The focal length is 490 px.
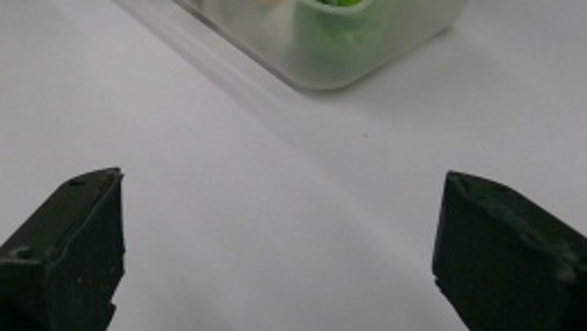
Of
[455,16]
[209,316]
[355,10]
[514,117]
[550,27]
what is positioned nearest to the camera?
[209,316]

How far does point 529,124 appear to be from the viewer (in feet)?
0.802

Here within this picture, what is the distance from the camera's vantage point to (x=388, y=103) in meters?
0.239

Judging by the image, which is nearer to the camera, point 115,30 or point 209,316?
point 209,316

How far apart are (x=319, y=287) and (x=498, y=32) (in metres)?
0.209

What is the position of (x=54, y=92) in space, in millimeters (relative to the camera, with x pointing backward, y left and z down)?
(-214, 111, -34)

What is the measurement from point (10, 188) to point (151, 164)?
0.180 feet

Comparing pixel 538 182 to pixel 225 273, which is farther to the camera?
pixel 538 182

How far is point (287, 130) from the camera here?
0.711ft

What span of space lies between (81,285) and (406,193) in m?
0.152

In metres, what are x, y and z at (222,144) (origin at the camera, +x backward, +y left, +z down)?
(-0.206, 0.031, -0.009)

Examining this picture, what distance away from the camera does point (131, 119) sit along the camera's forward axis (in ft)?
0.684

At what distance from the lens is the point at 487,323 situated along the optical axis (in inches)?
3.47

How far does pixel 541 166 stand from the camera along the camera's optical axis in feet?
0.736

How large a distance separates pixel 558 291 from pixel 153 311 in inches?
4.64

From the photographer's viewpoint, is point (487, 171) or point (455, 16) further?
point (455, 16)

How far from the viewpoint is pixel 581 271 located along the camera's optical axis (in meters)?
0.070

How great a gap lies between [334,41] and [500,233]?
0.459 ft

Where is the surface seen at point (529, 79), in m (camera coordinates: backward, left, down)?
(-0.270, -0.122, -0.045)

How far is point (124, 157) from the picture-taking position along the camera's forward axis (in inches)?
7.63

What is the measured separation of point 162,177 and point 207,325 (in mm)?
64

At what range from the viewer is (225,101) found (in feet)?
0.735

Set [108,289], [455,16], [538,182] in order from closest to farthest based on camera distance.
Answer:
[108,289], [538,182], [455,16]
